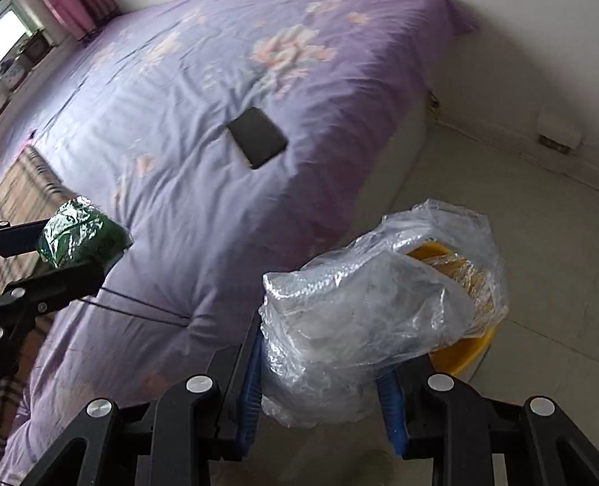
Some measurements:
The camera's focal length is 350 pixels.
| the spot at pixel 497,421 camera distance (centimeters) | 6.2 |
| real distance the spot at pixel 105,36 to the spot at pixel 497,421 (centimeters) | 209.8 |
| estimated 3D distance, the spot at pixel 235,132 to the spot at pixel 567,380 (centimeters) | 96.8 |
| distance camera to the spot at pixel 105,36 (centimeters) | 141.0 |
